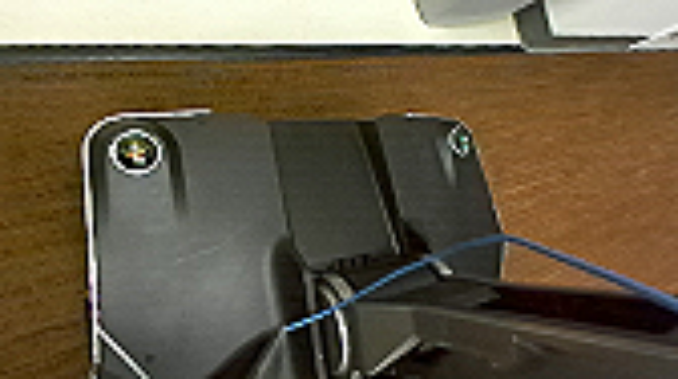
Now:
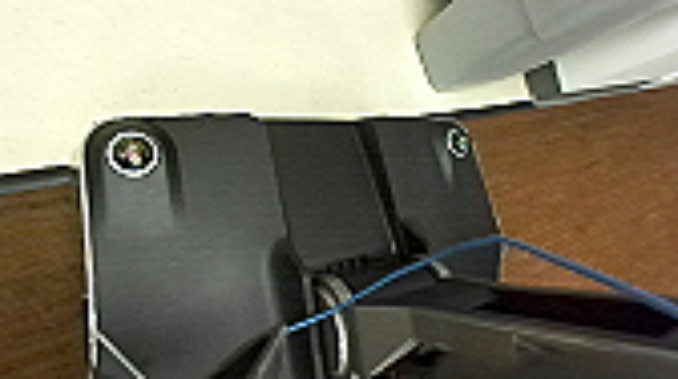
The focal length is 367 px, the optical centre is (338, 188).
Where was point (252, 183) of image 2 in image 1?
[254, 182]
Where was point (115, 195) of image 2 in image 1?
[118, 194]
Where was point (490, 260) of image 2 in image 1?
[490, 256]
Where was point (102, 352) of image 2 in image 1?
[106, 352]
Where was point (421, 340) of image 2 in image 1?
[422, 339]
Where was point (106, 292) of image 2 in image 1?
[110, 289]
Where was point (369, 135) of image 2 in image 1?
[371, 132]
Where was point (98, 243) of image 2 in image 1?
[102, 241]
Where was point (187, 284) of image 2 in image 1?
[190, 282]
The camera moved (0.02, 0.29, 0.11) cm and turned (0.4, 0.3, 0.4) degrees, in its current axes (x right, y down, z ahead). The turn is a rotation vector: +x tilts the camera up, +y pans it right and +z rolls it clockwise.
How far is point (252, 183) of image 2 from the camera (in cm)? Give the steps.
Match in image 1: (254, 182)
Lens distortion: small
With the camera's turn undone = (254, 182) rotated by (-0.4, -0.3, -0.4) degrees = (252, 185)
Parallax in y = 185 − 183 = 2 px, too small to triangulate
Depth by eye ≈ 49.7 cm
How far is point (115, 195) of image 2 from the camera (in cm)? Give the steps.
Match in image 1: (118, 194)
Lens distortion: small
With the camera's turn undone = (118, 194) rotated by (-0.4, -0.3, -0.4) degrees = (115, 198)
Parallax in y = 198 − 195 = 3 px, too small to triangulate
Depth by eye ≈ 42.3 cm
